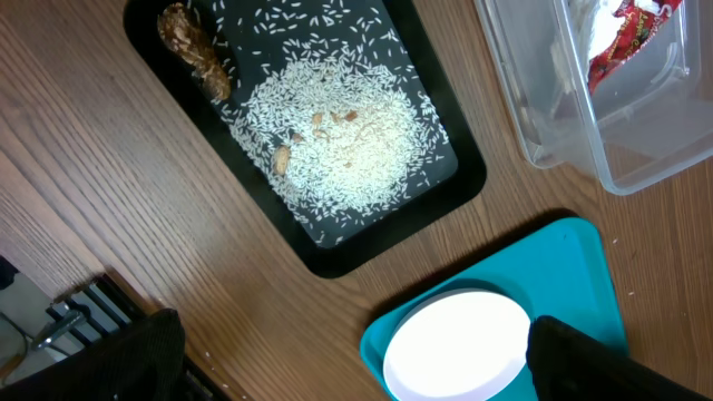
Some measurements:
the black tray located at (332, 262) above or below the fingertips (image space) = above
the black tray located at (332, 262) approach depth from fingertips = 230mm
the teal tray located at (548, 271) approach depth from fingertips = 281mm
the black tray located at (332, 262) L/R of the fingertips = left
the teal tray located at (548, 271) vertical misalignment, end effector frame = 193mm down
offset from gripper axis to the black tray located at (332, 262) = 26mm to the left; 143mm down
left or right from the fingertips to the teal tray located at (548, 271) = right
